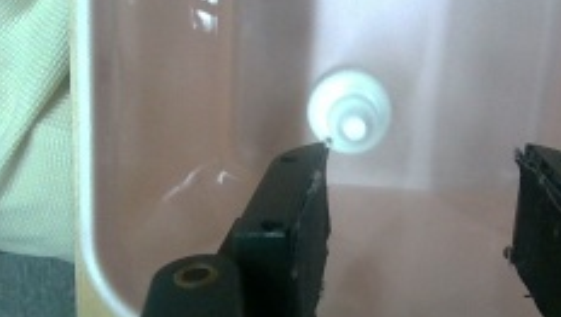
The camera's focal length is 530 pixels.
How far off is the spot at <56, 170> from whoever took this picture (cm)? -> 30 centimeters
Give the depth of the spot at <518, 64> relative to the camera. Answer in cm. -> 22 centimeters
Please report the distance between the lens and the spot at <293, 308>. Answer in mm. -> 78 millimeters
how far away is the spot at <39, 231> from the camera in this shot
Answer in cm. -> 32 centimeters
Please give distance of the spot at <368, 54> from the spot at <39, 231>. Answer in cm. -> 21 centimeters
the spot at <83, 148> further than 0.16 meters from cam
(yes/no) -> No
